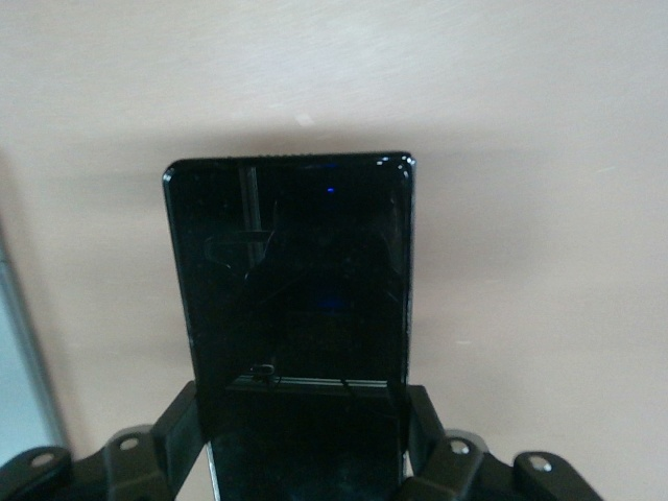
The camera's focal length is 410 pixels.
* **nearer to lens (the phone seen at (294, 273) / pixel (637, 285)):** phone seen at (294, 273)
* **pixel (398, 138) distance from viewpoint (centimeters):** 17.5
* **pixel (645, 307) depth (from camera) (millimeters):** 208
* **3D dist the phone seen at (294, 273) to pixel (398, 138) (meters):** 0.087
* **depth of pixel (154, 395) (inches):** 8.5
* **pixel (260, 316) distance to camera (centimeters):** 12.7
